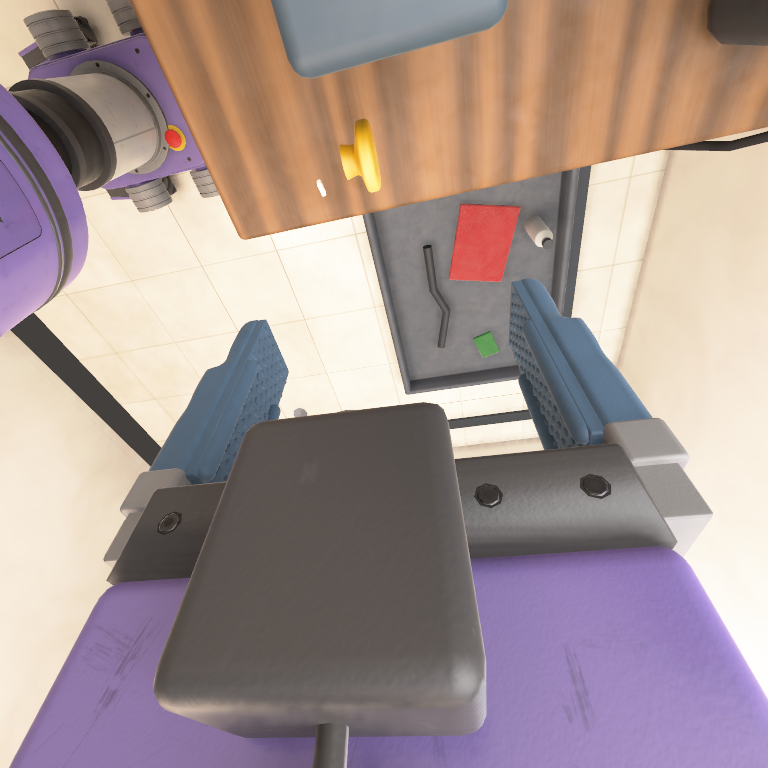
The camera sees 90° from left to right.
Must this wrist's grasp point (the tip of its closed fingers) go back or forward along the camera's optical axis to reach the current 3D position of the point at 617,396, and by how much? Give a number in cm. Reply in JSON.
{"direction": "back", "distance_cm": 6.6}

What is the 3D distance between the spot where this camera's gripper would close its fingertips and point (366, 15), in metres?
0.150

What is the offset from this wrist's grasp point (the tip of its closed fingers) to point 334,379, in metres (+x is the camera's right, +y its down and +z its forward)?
(-0.236, 0.001, 1.658)

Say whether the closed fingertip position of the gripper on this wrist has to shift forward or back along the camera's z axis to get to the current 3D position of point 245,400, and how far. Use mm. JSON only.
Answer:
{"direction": "back", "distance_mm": 35}

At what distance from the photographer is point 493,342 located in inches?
63.81

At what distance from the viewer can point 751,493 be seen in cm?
103.7

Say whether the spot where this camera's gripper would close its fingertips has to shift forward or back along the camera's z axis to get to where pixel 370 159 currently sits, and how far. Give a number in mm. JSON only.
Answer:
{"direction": "forward", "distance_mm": 136}

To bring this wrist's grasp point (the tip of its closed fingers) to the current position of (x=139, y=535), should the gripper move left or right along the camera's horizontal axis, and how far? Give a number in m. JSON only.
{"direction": "left", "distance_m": 0.049}

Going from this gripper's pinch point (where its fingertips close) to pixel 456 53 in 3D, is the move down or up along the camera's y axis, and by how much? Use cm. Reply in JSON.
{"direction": "up", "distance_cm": 28.4}

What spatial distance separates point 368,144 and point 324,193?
0.068 m

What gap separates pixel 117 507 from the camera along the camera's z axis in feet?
6.726

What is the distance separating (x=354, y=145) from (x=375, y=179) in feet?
0.101

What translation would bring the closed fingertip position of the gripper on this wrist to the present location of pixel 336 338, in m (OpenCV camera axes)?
(-0.207, -0.174, 1.500)

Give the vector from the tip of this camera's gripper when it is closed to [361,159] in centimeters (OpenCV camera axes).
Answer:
(-2.0, -14.9, 13.6)

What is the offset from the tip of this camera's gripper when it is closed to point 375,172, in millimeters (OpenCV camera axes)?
(-9, -144, 144)

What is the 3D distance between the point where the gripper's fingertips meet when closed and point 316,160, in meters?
0.348

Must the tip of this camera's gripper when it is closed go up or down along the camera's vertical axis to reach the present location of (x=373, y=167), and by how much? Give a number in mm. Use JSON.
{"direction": "up", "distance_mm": 146}

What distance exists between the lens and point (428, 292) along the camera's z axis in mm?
1483

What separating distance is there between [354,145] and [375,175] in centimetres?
2.9

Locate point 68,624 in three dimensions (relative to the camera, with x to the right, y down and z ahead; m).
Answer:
(-1.414, 1.078, 1.720)
